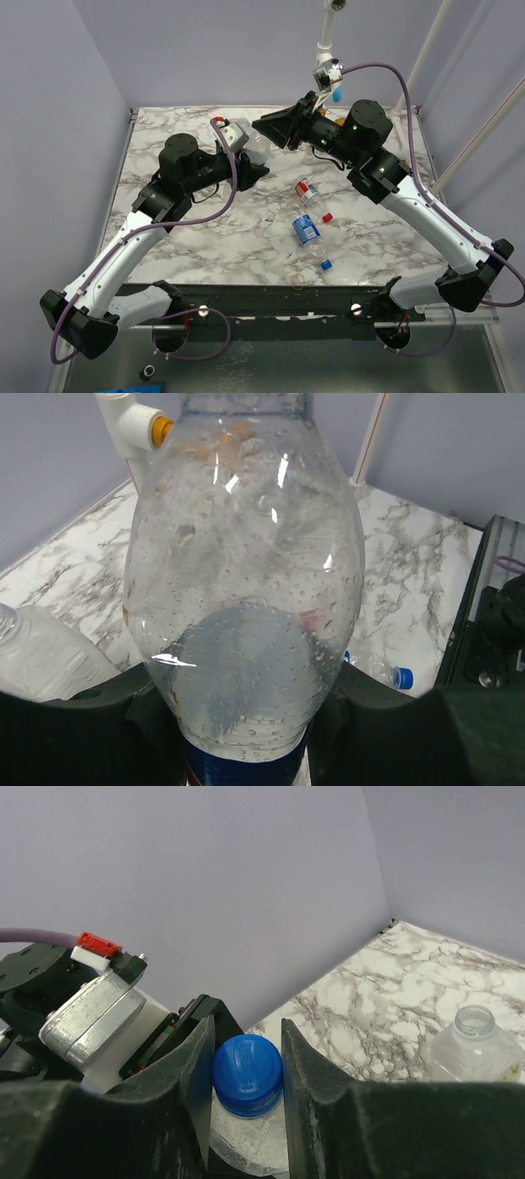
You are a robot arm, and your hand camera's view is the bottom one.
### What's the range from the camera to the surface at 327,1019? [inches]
28.7 in

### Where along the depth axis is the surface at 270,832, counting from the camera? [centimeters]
65.4 cm

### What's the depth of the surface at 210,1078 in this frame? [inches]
3.9 in

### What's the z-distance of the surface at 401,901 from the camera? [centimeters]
82.8 cm

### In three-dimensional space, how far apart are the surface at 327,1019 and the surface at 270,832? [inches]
16.5 in

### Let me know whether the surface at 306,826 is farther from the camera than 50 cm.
yes

